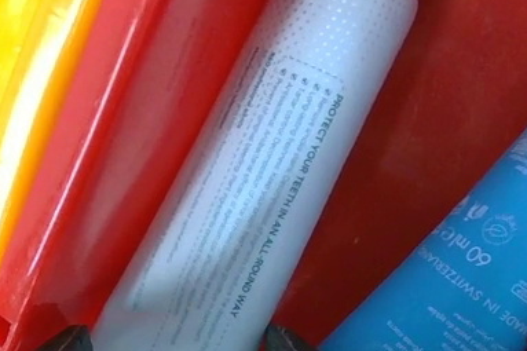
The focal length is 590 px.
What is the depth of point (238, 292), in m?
0.135
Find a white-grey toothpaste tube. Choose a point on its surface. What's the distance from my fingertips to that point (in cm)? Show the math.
Where the fingertips would meet: at (157, 337), depth ≈ 14.9 cm
White-grey toothpaste tube: at (176, 333), depth ≈ 13.7 cm
Ahead = object depth − fingertip depth = 13.7 − 14.9 = -1.2 cm
Right of the fingertips ≈ 0.5 cm
Down from the fingertips ≈ -0.2 cm
Distance = √(ahead² + right² + down²) = √((-1.2)² + 0.5² + (-0.2)²) = 1.3 cm
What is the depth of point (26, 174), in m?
0.111
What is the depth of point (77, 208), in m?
0.114
